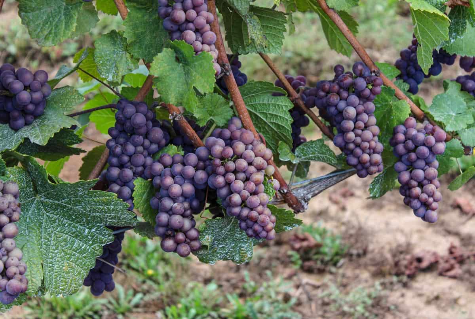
(1) how long is the thing, the grape bunch at <241, 177>
No need to be exact. Reply in plain English.
Solution: Based on the photo, the length of the grape bunch at <241, 177> is estimated at 119 millimeters.
(2) For a two-finger grasp, how wide is the grape bunch at <241, 177>? No need to be exact. Reply in plain English.
Solution: The grape bunch at <241, 177> measures 64 millimeters across.
(3) Determine the physical width of the grape leaf at <62, 226>. No need to be exact. Reply in plain English.
Solution: The physical width of the grape leaf at <62, 226> comes out to 122 millimeters.
(4) Let me know the depth of the grape bunch at <241, 177>. No need to be exact. Reply in plain English.
Solution: The depth at the grape bunch at <241, 177> is 721 millimeters.
